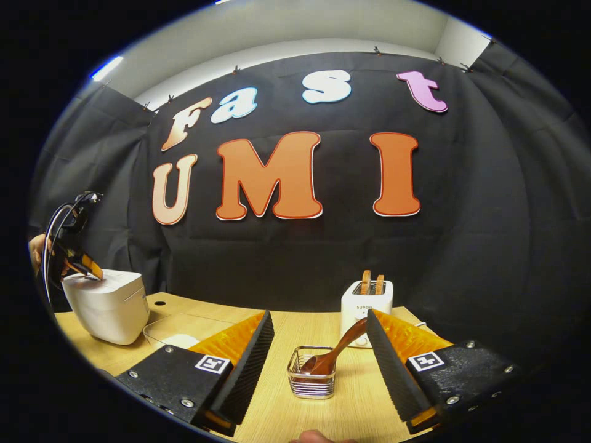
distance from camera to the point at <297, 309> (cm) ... 65.4
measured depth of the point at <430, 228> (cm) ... 53.4
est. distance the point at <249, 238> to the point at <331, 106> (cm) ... 60.0
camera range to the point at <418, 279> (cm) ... 55.9
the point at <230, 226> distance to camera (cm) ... 65.6
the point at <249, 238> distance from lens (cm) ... 64.8
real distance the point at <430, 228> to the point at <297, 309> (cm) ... 56.4
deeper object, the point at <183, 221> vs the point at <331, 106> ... point at <183, 221>
